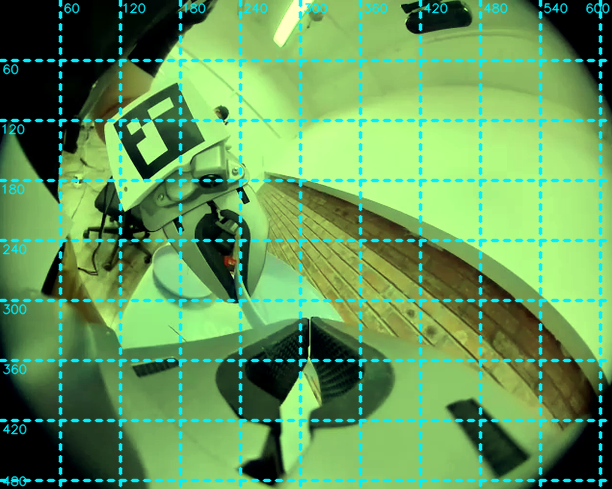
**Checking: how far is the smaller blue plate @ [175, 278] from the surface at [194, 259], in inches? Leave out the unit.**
19.1

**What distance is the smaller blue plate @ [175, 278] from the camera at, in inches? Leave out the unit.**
16.4

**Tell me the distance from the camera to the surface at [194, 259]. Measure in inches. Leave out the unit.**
4.6

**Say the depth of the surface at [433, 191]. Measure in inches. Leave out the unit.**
15.7

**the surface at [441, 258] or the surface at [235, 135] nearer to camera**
surface at [441, 258]

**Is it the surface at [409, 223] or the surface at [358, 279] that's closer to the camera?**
surface at [409, 223]

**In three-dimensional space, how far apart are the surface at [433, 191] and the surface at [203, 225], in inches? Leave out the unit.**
25.0

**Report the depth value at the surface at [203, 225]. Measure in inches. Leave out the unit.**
4.7

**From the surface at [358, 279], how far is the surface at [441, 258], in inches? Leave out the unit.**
13.4

